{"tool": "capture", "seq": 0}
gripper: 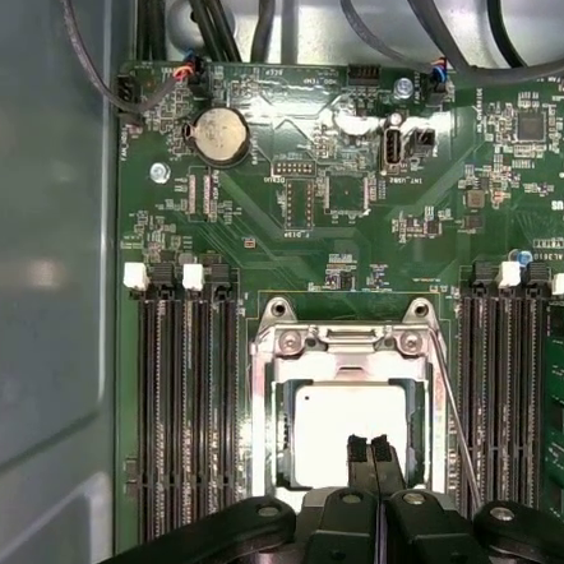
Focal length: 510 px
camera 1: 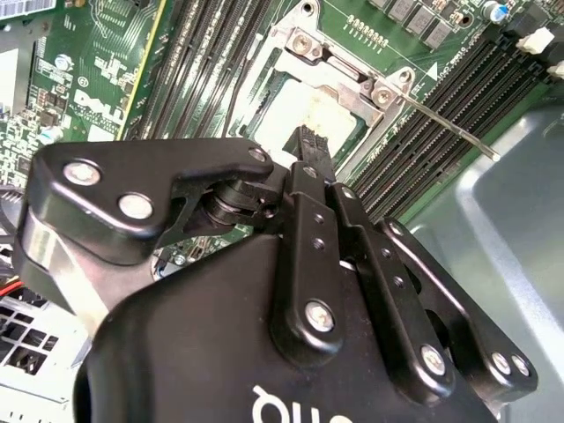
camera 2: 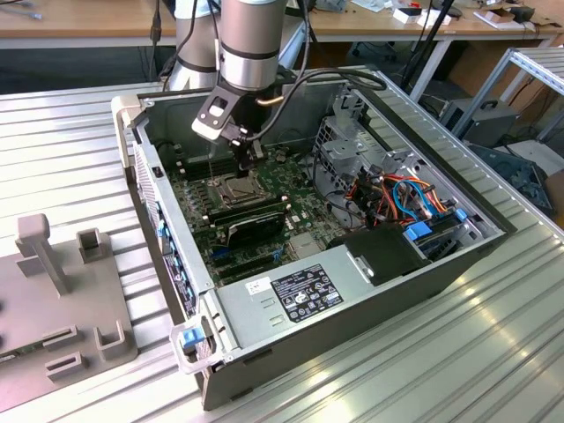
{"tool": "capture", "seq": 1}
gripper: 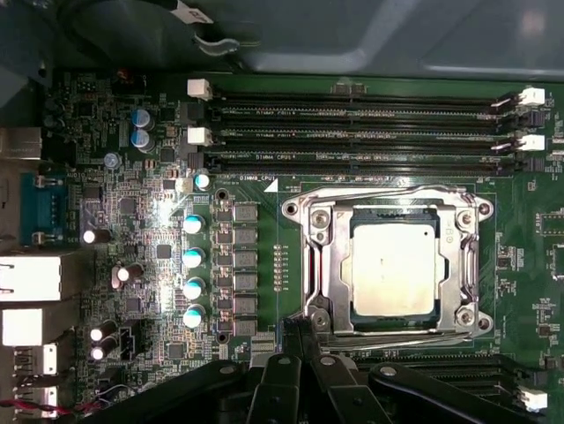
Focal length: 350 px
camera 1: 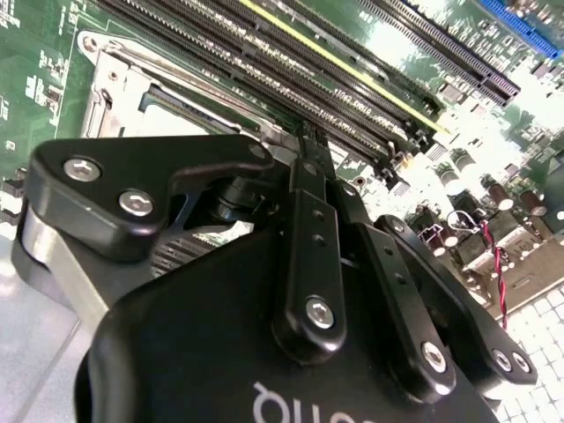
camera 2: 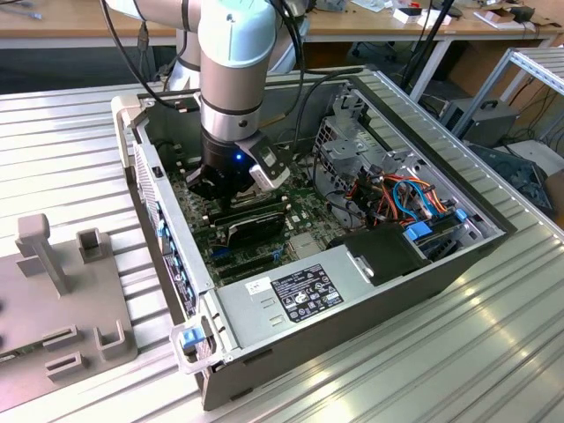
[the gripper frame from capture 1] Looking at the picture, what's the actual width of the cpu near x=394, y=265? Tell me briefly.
Somewhere near 3.9 cm.
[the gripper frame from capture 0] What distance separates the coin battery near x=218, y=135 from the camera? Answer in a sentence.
That's 19.2 cm.
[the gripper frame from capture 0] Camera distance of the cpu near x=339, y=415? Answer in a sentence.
The camera is 19.3 cm from the cpu near x=339, y=415.
